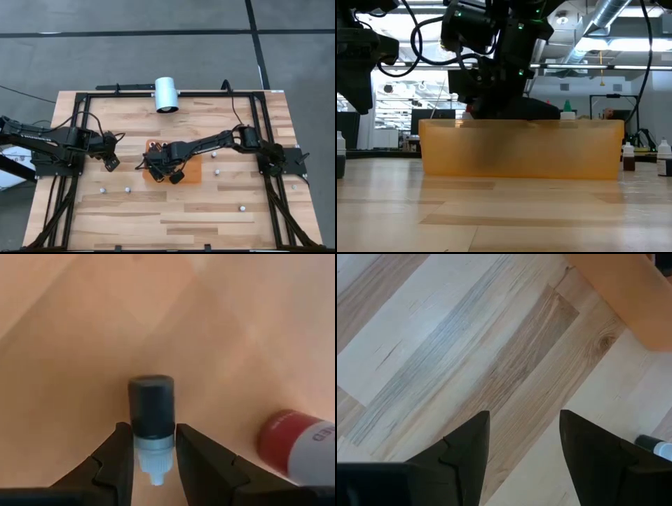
Query: Tell me the sideways distance I'd have to cover to line up with the red label at column 318, row 451.
Result: Right: 0.067 metres.
Query: How far from the tips of my gripper is the small food coloring bottle at column 152, row 423?
Result: Approx. 0.015 metres.
Query: What depth would a depth sensor at the camera report for the red label at column 318, row 451?
Result: Approx. 0.104 metres.
